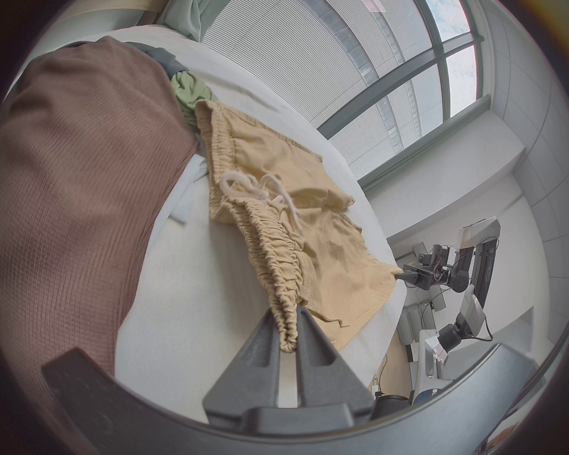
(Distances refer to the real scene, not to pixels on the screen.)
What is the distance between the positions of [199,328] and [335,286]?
19.6 cm

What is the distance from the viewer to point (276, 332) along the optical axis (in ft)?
0.210

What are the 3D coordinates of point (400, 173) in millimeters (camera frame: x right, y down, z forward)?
(1506, -711, 1612)

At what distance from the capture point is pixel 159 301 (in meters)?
0.080

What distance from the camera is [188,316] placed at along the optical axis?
8.9cm

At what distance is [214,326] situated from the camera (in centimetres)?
9.8

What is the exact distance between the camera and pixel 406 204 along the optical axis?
5.262 feet

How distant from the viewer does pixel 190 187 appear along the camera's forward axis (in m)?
0.136

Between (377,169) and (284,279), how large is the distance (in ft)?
7.002

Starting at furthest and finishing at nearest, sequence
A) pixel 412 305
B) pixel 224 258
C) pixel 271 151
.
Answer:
pixel 412 305 > pixel 271 151 > pixel 224 258

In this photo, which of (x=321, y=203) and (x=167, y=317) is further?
(x=321, y=203)

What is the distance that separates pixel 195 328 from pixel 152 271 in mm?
51

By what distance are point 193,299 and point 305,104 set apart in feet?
4.861

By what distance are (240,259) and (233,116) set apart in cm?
21.1

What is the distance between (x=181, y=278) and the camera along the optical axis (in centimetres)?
9.9

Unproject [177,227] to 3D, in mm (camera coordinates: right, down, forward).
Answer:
(-91, -1, 115)

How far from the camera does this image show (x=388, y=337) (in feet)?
1.063

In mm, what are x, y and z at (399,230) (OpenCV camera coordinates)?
(1472, 19, 1671)

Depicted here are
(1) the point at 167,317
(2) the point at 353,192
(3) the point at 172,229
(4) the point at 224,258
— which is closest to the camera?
(1) the point at 167,317

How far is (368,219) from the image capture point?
2.548 ft

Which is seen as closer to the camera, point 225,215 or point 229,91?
point 225,215

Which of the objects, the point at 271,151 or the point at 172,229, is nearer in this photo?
the point at 172,229

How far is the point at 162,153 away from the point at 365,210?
0.905 metres
